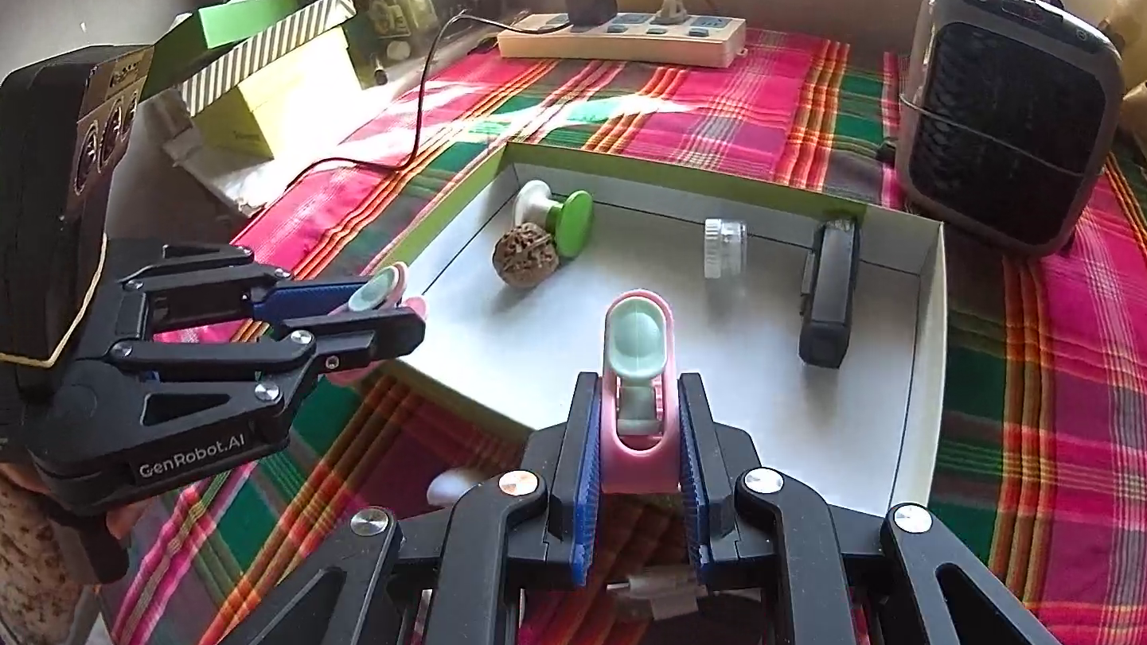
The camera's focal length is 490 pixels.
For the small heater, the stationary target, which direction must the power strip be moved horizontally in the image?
right
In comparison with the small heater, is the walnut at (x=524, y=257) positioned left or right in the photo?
left
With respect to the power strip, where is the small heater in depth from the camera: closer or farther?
closer
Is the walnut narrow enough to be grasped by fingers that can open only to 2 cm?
no
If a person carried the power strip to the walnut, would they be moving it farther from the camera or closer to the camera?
closer
